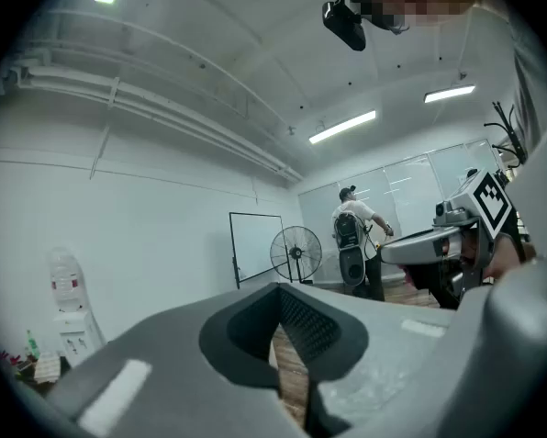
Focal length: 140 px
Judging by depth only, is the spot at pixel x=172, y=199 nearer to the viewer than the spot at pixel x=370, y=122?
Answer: yep
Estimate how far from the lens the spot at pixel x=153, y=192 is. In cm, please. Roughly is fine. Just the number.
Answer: 123
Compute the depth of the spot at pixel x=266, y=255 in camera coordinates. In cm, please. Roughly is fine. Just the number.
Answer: 205
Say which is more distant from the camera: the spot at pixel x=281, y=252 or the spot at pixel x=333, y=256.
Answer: spot at pixel x=333, y=256
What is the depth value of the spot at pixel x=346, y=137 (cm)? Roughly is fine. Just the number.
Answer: 280
